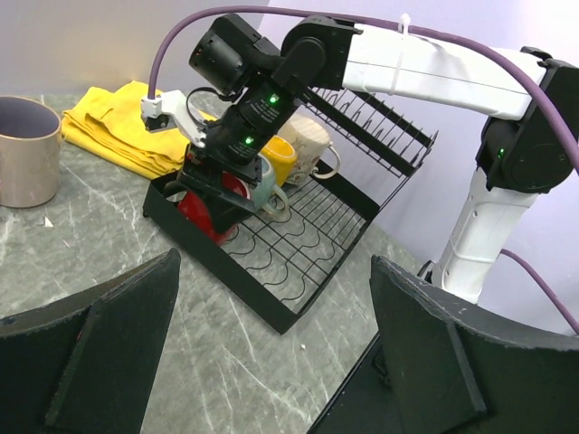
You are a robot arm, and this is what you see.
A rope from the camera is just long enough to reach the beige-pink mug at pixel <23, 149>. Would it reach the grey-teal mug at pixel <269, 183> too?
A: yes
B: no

B

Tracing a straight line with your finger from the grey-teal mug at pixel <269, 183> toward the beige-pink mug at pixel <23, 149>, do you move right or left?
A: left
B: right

A

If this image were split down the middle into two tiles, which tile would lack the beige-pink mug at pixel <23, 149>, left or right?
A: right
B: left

A

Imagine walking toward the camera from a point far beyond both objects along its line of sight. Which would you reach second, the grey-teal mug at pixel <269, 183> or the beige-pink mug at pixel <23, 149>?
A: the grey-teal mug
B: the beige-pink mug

B

